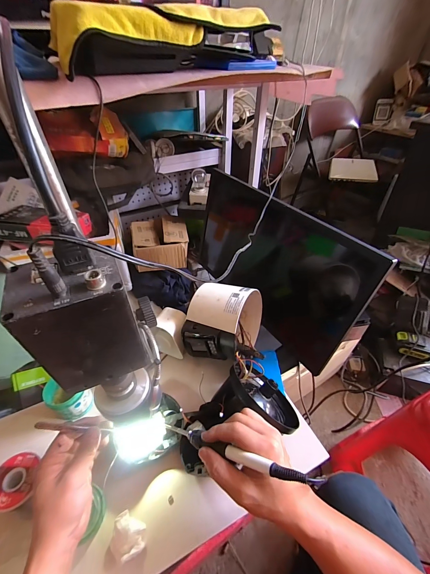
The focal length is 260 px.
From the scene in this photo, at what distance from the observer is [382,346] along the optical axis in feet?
3.052

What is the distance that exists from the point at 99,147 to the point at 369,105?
73.71 inches

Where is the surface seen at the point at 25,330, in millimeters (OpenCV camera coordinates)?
(-106, 24, 144)

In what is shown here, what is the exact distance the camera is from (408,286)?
3.195 feet

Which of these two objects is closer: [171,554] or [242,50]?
[171,554]

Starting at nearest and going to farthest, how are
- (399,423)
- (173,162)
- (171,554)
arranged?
(171,554) < (399,423) < (173,162)

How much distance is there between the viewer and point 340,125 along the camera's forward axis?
64.42 inches

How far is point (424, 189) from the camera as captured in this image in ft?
3.522

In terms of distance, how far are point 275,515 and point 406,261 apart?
1042mm

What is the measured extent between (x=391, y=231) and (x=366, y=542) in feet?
3.816

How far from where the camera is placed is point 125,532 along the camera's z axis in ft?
1.079

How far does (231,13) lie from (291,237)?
116.5 cm

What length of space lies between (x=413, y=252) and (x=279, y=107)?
1063mm

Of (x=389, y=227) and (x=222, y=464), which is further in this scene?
(x=389, y=227)

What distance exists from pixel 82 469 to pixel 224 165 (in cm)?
115.8

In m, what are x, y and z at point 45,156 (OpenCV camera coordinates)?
(-0.149, -0.115, 0.226)

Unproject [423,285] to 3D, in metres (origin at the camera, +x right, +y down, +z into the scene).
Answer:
(0.763, -0.006, 0.939)

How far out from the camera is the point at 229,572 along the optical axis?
0.632 metres

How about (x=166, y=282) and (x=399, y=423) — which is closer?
(x=399, y=423)

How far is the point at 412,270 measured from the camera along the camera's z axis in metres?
0.969

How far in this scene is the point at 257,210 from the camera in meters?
1.123

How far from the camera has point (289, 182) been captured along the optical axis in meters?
1.719

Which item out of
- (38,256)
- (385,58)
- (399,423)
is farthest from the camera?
(385,58)
